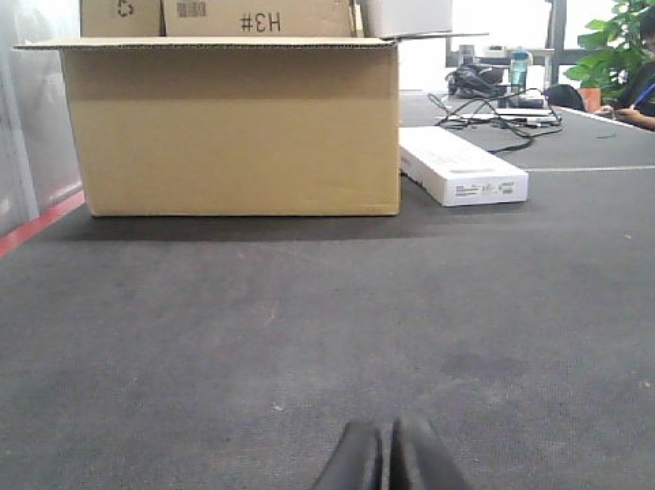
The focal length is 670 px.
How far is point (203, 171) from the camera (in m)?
0.95
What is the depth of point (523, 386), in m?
0.51
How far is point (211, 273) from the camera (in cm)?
75.9
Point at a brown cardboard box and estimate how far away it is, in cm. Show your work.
Location: (237, 125)
Edge pixels: (72, 126), (397, 126)
Size in pixels = 397 - 72 = 325 px
True size ≈ 44.0 cm
Distance = focal length * true size / size in pixels = 670 * 44.0 / 325 = 90.7 cm
